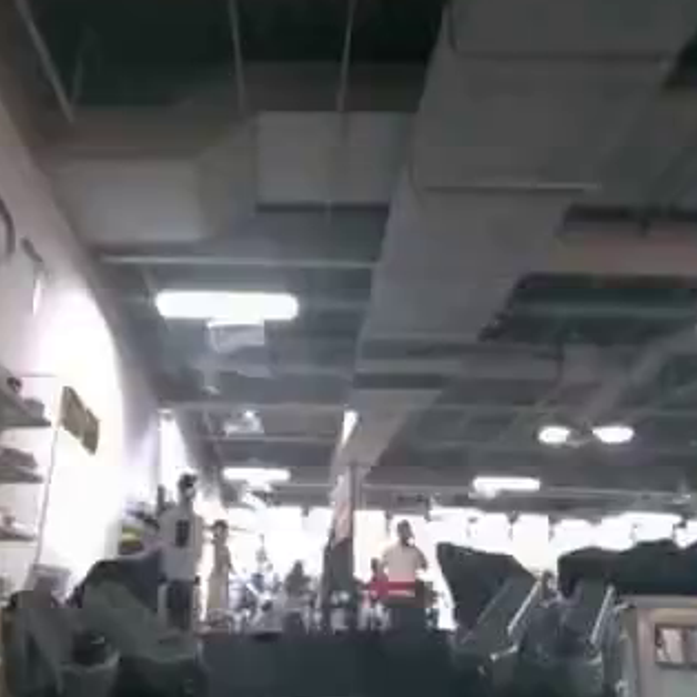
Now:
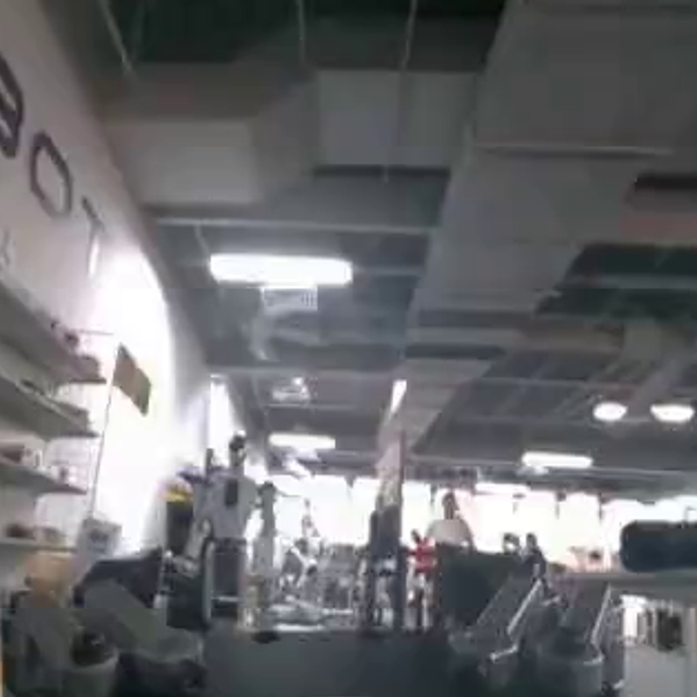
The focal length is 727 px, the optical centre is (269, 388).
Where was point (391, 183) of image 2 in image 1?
[333, 219]
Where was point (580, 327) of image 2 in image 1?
[522, 354]
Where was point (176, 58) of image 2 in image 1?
[116, 101]
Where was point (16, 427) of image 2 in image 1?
out of view
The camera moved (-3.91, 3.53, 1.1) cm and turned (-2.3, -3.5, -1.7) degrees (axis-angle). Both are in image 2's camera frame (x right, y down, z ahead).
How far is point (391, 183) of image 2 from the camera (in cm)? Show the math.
In image 1: (333, 219)
Lens distortion: small
Corrected for the turn = (333, 219) rotated by (2.3, 3.5, 1.7) degrees = (384, 189)
Shift in x = 384 - 391 = -7 px, too small to triangulate
Depth ≈ 466.9 cm
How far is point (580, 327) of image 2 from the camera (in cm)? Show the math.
In image 1: (522, 354)
Lens distortion: small
Corrected for the turn = (522, 354) rotated by (2.3, 3.5, 1.7) degrees = (575, 332)
Shift in x = 575 - 580 = -5 px, too small to triangulate
Depth ≈ 580.7 cm
